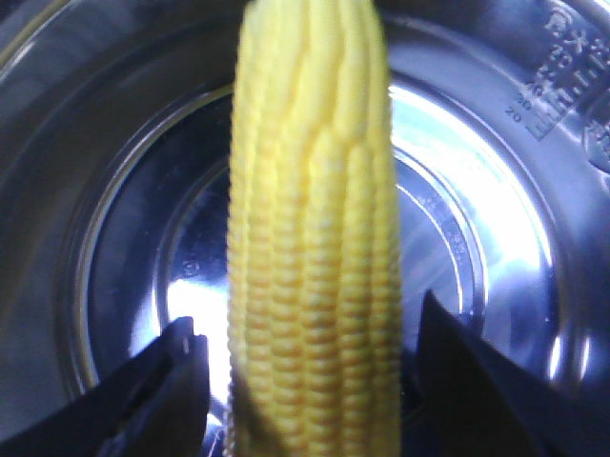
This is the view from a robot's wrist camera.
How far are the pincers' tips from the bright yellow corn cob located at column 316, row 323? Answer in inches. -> 0.7 inches
